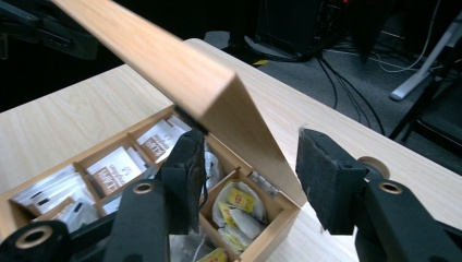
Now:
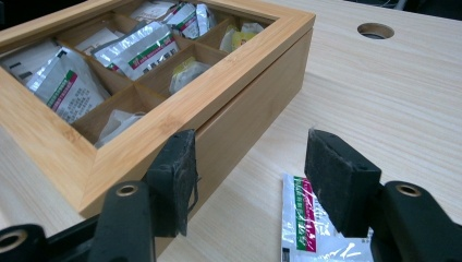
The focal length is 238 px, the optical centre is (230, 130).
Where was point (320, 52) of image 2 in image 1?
hidden
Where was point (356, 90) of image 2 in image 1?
[339, 249]
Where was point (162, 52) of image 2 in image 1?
hidden
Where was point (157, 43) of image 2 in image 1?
hidden
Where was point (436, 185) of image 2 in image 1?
out of view
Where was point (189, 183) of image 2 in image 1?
on the gripper
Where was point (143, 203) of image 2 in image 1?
on the gripper
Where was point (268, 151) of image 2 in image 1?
out of view
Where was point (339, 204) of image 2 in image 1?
on the gripper
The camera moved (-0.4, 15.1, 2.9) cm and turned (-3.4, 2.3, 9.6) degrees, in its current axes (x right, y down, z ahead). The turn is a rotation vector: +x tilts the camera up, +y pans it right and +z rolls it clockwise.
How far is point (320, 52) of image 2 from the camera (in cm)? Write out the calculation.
Same point in image 1: hidden, so can't triangulate
Depth by eye ≈ 32.3 cm
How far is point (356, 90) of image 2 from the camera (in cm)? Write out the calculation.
Same point in image 1: (339, 249)
Lens distortion: small
With the camera's turn undone = (339, 249) rotated by (3.4, -2.3, -9.6) degrees = (341, 212)
Disparity in y = 212 − 90 = 122 px
Pixels from centre = 212 − 130 = 82 px
Depth = (focal length × move down − pixels from centre × move ahead) ÷ disparity = (238 × 15.1 − 82 × 2.9) ÷ 122 = (3593.8 − 237.8) ÷ 122 = 3356 ÷ 122 = 27.5 cm
